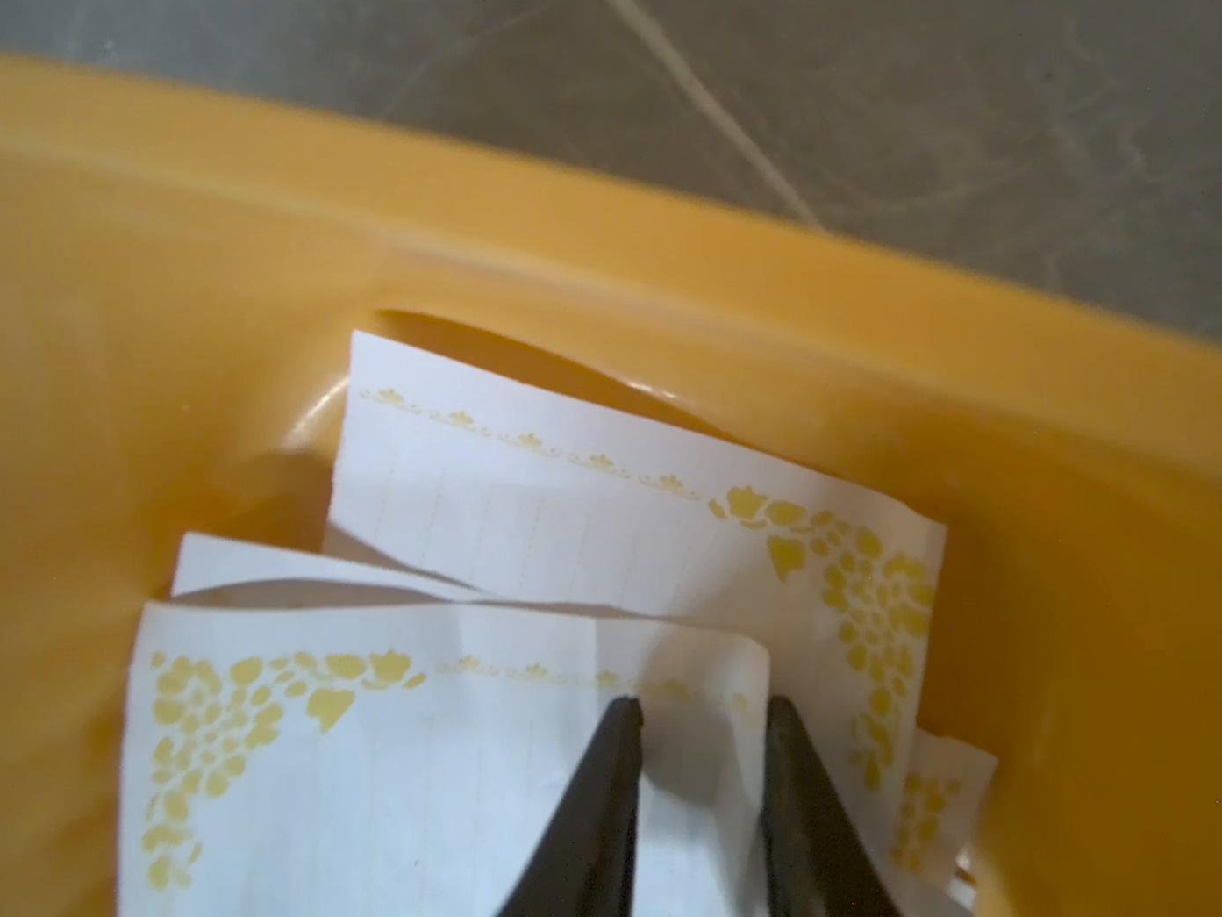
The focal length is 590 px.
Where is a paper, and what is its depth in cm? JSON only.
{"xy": [506, 487], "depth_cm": 9.0}
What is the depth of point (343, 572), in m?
0.090
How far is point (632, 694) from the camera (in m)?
0.087
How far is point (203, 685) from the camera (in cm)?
9.0
